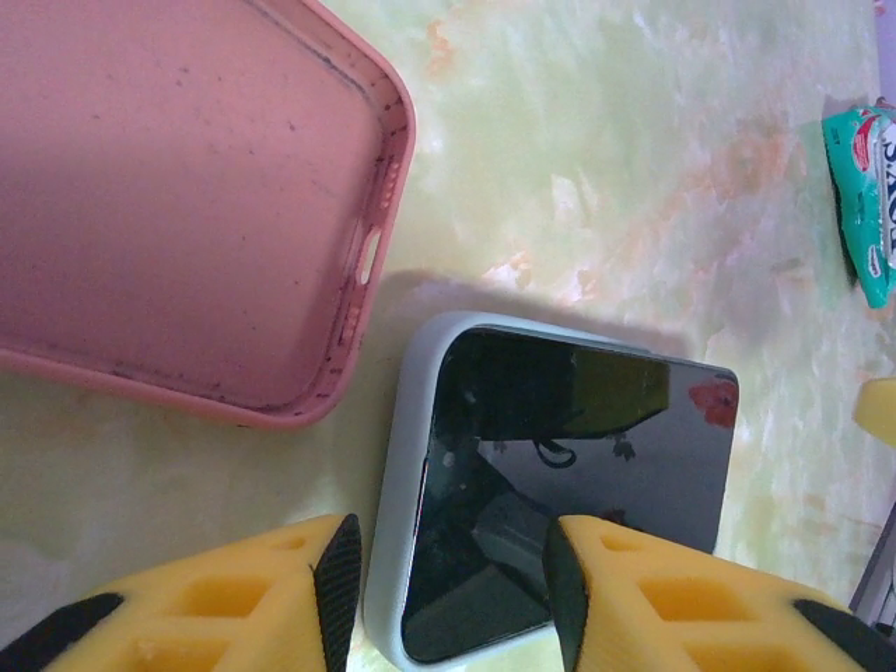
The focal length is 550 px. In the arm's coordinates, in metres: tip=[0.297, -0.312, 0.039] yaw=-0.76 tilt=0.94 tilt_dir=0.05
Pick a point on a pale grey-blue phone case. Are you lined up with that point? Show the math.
Pale grey-blue phone case: pixel (398, 464)
Spot straight below the gripper: (399, 495)
Offset right in the image ≈ 0.002 m
Offset up in the image ≈ 0.006 m
Image right, in the arm's axes = (cos(yaw), sin(yaw)) = (cos(-0.76), sin(-0.76)) = (0.725, -0.689)
Image up, in the arm's axes = (-sin(yaw), cos(yaw)) = (0.689, 0.725)
Move = offset right · image right + offset up · image up = 0.002 · (0.725, -0.689) + 0.006 · (0.689, 0.725) = (0.006, 0.003) m
Goal = tip + move = (0.297, -0.312) + (0.006, 0.003) = (0.303, -0.309) m
Length of the move = √(0.006² + 0.003²) = 0.007 m
Lined up (within 0.02 m)? 0.007 < 0.02, so yes
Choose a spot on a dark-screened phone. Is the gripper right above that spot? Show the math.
Dark-screened phone: pixel (587, 434)
Spot straight below the gripper: (399, 495)
Offset right in the image ≈ 0.055 m
Offset up in the image ≈ 0.010 m
Image right, in the arm's axes = (cos(yaw), sin(yaw)) = (cos(-0.76), sin(-0.76)) = (0.725, -0.689)
Image up, in the arm's axes = (-sin(yaw), cos(yaw)) = (0.689, 0.725)
Move = offset right · image right + offset up · image up = 0.055 · (0.725, -0.689) + 0.010 · (0.689, 0.725) = (0.047, -0.031) m
Goal = tip + move = (0.297, -0.312) + (0.047, -0.031) = (0.344, -0.343) m
Length of the move = √(0.047² + (-0.031)²) = 0.056 m
Lined up (within 0.02 m)? 0.056 ≥ 0.02, so no
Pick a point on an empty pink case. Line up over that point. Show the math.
Empty pink case: pixel (182, 196)
Spot straight below the gripper: (399, 495)
Offset right in the image ≈ -0.041 m
Offset up in the image ≈ 0.051 m
Image right, in the arm's axes = (cos(yaw), sin(yaw)) = (cos(-0.76), sin(-0.76)) = (0.725, -0.689)
Image up, in the arm's axes = (-sin(yaw), cos(yaw)) = (0.689, 0.725)
Move = offset right · image right + offset up · image up = -0.041 · (0.725, -0.689) + 0.051 · (0.689, 0.725) = (0.005, 0.065) m
Goal = tip + move = (0.297, -0.312) + (0.005, 0.065) = (0.302, -0.247) m
Length of the move = √(0.005² + 0.065²) = 0.065 m
Lined up before moving (within 0.02 m)? 0.065 ≥ 0.02, so no
